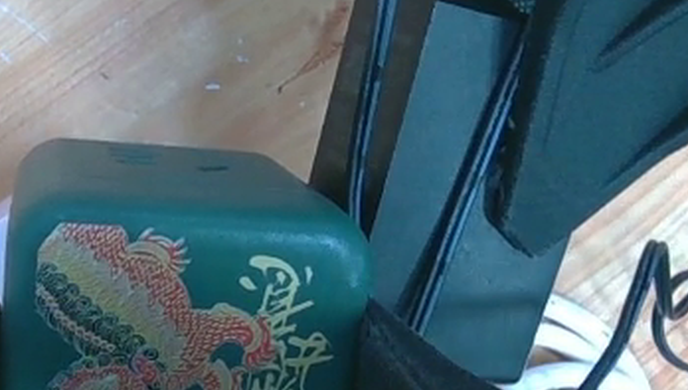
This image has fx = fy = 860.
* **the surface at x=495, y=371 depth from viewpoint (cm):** 17.1
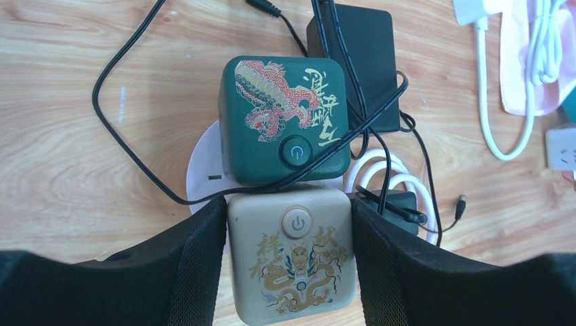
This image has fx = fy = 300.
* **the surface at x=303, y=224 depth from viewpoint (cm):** 12.2
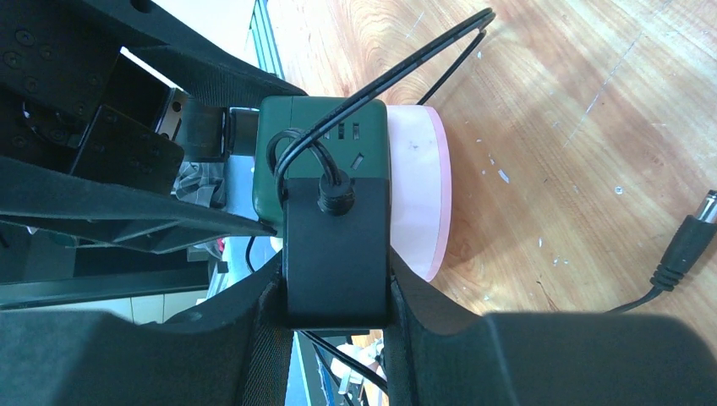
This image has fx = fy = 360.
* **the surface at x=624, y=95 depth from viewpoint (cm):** 13.8
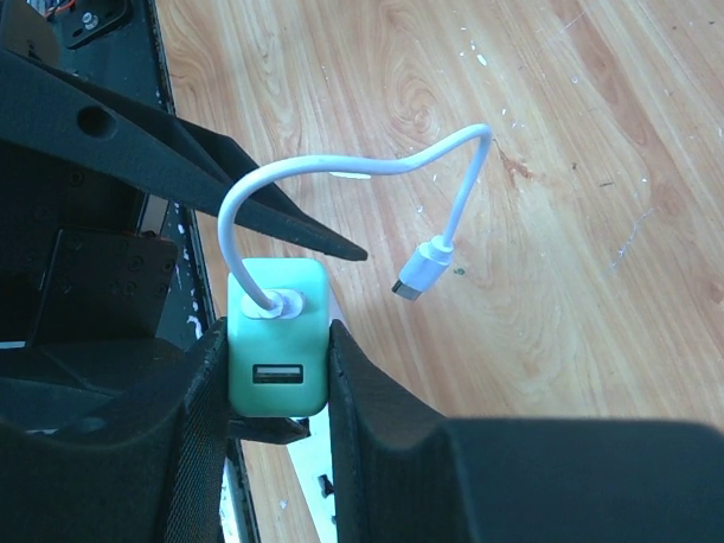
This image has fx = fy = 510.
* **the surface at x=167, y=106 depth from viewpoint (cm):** 38.4
